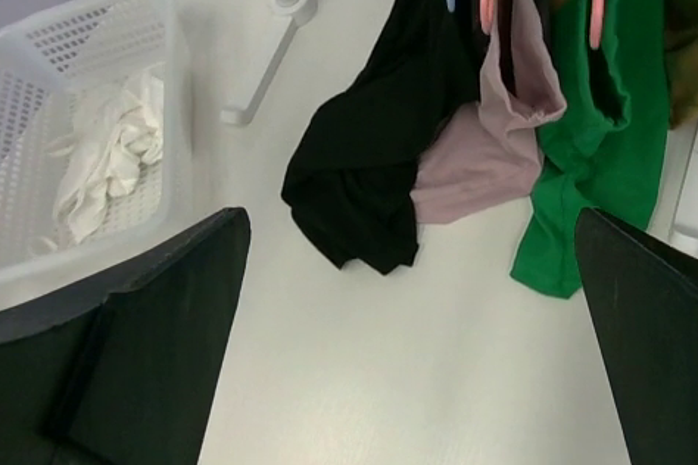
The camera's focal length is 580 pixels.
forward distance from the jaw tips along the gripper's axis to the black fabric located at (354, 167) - 0.28 m
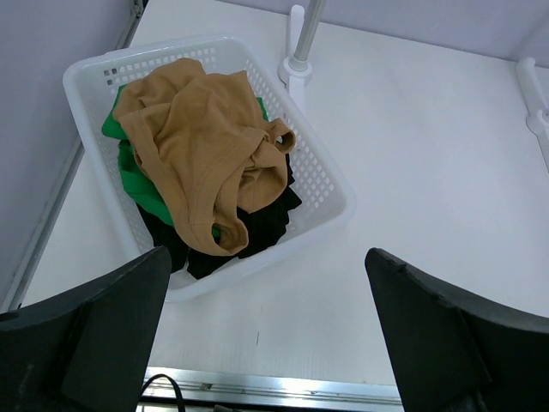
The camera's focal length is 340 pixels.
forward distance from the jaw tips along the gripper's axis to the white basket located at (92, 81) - 0.33 m
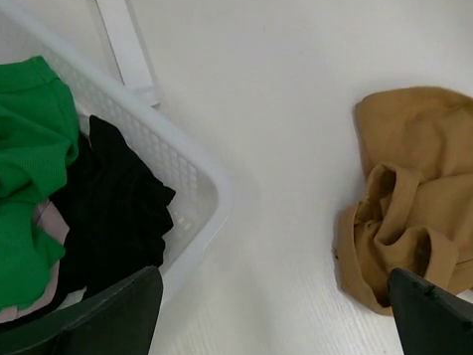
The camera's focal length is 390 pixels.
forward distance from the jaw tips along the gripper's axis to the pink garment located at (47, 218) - 0.12 m
